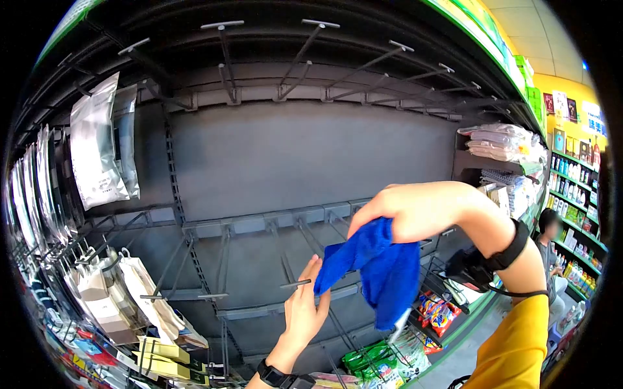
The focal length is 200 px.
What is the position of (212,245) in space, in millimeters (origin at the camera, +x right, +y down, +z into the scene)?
(-235, 120, 437)

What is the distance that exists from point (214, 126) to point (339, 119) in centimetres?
27.2

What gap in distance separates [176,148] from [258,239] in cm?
27.8

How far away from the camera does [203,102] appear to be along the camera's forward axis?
0.316 metres

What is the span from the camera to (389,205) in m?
0.166

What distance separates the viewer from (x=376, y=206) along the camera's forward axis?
6.98 inches

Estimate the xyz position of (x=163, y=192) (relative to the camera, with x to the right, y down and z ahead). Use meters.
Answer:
(-0.330, -0.008, 0.364)

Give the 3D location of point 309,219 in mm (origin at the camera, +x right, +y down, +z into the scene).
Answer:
(-1, 54, 451)

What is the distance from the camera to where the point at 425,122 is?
497 mm

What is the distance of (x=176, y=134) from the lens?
1.109 ft

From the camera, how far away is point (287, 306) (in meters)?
0.296

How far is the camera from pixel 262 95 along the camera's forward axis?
0.339 meters

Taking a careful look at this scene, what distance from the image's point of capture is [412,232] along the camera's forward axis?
15.0cm

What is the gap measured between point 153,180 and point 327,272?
0.417m

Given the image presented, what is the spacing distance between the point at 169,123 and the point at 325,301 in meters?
0.455

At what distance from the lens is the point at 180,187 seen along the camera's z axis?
1.233 feet
